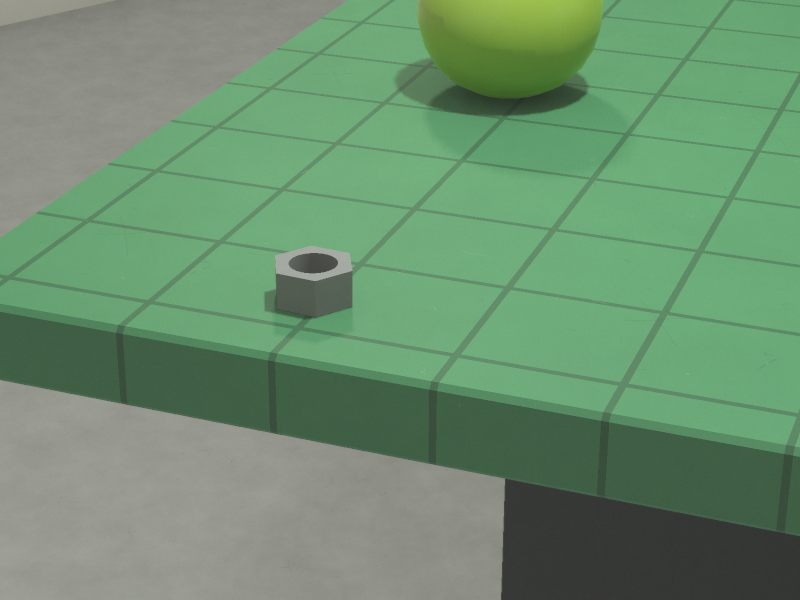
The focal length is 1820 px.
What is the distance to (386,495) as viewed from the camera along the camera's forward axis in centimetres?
185.0

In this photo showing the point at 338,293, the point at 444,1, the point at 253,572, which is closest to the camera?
the point at 338,293

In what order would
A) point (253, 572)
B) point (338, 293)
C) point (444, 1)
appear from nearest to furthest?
point (338, 293) < point (444, 1) < point (253, 572)

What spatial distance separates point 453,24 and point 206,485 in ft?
3.780

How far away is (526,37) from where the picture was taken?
0.772 meters

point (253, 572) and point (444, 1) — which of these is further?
point (253, 572)

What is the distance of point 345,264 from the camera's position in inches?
24.31

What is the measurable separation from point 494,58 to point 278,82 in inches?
4.40

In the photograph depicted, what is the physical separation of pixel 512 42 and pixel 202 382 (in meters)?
0.247

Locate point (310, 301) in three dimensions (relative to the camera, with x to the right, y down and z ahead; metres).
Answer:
(-0.030, 0.001, 0.609)

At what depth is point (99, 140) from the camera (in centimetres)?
278.3

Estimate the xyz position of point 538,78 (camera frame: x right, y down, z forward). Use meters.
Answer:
(0.060, -0.096, 0.787)

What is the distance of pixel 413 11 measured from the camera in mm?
939

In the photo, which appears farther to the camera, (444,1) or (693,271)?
(444,1)

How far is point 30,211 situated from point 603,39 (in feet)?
5.714

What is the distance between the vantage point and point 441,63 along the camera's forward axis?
0.799 m

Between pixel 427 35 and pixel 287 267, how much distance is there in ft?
0.705

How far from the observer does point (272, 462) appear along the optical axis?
190.9 centimetres

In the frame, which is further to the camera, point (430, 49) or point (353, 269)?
point (430, 49)

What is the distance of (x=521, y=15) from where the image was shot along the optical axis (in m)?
0.769

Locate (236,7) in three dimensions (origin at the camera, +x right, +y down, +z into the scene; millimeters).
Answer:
(-309, -552, 3436)

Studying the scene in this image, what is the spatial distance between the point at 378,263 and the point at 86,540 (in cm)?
118.6

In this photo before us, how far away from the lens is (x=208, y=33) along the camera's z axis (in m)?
3.285
